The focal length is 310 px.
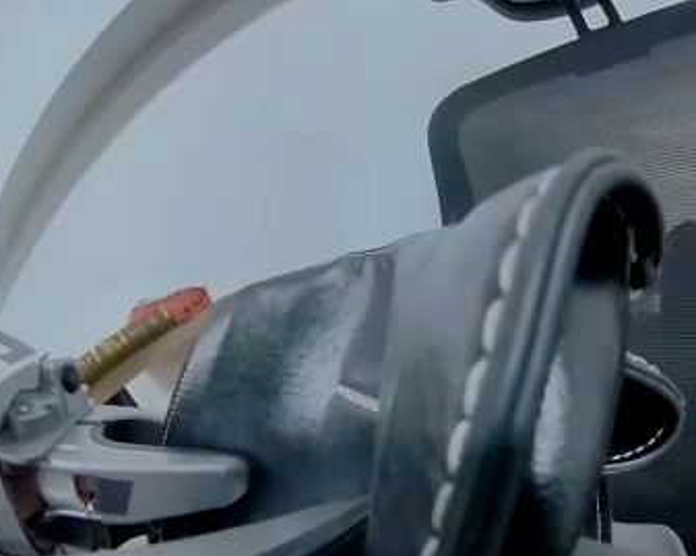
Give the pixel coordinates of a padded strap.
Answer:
(502, 393)

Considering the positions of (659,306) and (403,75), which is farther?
(403,75)

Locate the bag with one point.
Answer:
[286,360]

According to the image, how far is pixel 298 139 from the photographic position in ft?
2.259

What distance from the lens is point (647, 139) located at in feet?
0.717

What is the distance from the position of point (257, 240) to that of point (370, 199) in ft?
0.931

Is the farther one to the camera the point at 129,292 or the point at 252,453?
the point at 129,292

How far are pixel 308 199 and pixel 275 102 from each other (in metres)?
0.228

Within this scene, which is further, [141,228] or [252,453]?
[141,228]

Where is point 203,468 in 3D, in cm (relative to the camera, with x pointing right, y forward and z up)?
(-7.0, 12.3, -8.3)

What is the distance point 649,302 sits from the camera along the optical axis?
186 mm

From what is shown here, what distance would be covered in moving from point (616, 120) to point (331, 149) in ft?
1.742

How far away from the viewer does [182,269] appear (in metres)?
0.825

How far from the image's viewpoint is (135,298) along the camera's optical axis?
0.895 meters

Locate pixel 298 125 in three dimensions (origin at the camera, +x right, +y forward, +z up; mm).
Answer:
(-111, 681, 331)

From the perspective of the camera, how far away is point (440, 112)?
0.456 m

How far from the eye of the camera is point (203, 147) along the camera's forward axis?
29.18 inches

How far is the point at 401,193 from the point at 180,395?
1.933 ft

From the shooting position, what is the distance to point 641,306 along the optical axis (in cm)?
18.9
